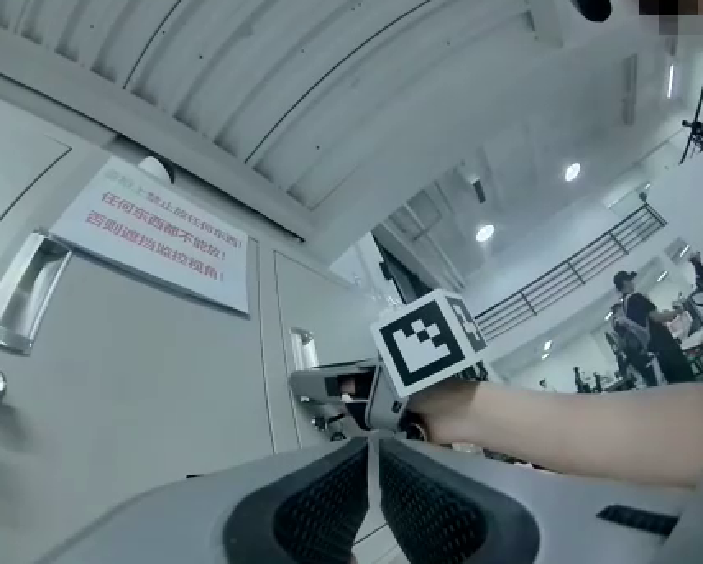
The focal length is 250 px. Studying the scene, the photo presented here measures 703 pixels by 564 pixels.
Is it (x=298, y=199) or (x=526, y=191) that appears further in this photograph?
(x=526, y=191)

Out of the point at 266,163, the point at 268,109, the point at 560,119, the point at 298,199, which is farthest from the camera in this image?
the point at 560,119

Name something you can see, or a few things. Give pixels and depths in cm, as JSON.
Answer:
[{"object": "sign", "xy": [153, 234], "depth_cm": 23.2}]

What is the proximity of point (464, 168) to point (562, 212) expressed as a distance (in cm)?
308.2

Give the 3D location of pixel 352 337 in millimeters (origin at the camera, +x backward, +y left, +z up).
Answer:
(-437, -1, -100)

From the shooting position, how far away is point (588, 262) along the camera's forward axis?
164.40 inches

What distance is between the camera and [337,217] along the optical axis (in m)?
1.394

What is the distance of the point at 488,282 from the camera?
5.420 meters

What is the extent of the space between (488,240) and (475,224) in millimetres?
673

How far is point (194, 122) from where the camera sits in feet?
3.409

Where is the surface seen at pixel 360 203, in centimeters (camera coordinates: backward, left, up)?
(-134.6, -4.6, 43.3)

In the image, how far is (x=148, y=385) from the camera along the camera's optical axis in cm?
15.2

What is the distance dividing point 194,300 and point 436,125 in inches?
55.64

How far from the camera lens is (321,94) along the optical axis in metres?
1.106

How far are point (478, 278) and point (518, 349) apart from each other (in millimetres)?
1936

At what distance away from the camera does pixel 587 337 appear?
4.209 m

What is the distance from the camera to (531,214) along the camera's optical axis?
4590 mm

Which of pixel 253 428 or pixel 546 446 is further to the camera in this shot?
pixel 253 428
